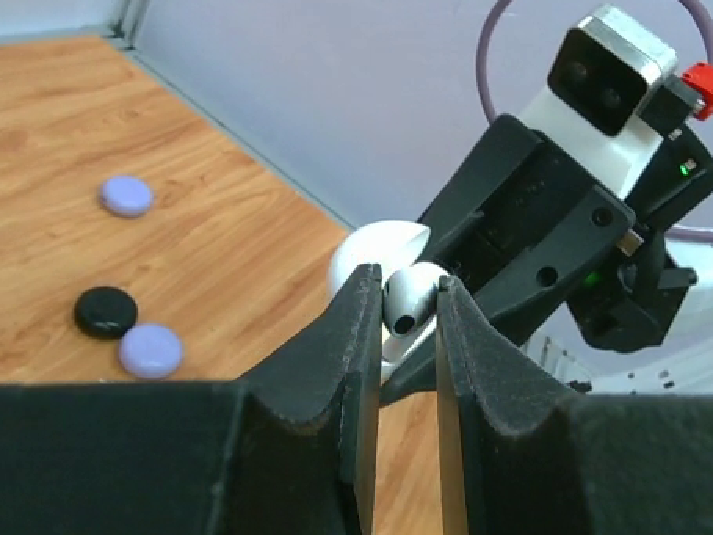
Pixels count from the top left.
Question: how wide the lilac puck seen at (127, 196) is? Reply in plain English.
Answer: To fit around the lilac puck seen at (127, 196), the fingers should spread 4.8 centimeters.

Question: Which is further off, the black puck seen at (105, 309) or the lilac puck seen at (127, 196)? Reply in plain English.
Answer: Between the black puck seen at (105, 309) and the lilac puck seen at (127, 196), the object deeper in the scene is the lilac puck.

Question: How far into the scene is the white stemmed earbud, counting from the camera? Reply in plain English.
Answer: Looking through the camera, the white stemmed earbud is about 13.5 centimeters away.

